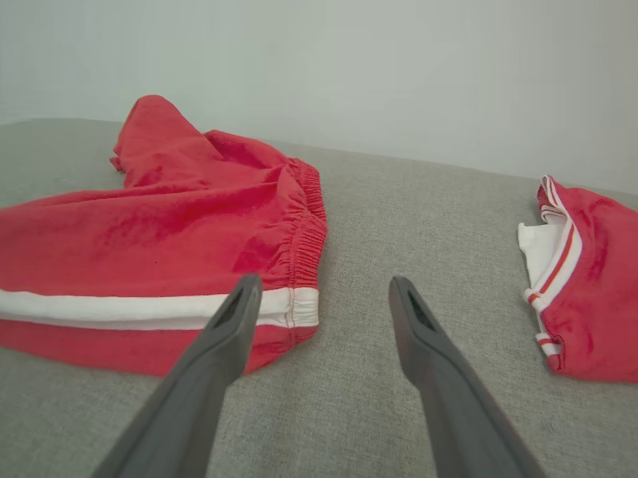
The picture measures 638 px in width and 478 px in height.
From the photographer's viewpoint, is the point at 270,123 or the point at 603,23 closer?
the point at 603,23

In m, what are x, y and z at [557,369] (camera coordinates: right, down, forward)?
(0.126, 0.070, 0.168)

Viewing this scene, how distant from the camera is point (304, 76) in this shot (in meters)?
0.522

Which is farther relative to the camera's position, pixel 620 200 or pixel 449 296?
pixel 620 200

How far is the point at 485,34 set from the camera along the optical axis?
1.356ft

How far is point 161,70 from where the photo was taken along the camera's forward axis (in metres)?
0.595

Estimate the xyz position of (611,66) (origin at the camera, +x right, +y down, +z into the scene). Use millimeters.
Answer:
(370, -219, 388)

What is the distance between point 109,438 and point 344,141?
1.672 feet

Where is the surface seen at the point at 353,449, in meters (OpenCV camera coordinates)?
(0.016, 0.098, 0.151)

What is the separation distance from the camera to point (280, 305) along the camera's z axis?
159 mm

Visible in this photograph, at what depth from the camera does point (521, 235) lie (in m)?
0.254

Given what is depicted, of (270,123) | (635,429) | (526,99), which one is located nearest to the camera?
(635,429)

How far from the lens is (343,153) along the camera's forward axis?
0.385 metres

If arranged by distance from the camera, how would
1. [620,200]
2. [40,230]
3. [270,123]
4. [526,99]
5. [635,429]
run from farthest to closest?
[270,123], [526,99], [620,200], [40,230], [635,429]

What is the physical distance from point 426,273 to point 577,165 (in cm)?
42.1

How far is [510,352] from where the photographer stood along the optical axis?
0.602 ft

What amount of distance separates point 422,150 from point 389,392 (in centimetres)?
45.1

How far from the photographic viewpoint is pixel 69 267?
20.5 cm

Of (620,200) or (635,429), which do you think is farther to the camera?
(620,200)

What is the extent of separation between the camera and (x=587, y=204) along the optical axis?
25.7 cm

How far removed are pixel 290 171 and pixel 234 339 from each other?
0.599 feet

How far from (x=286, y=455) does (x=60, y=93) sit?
88.7 centimetres

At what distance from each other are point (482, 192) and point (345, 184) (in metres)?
0.134
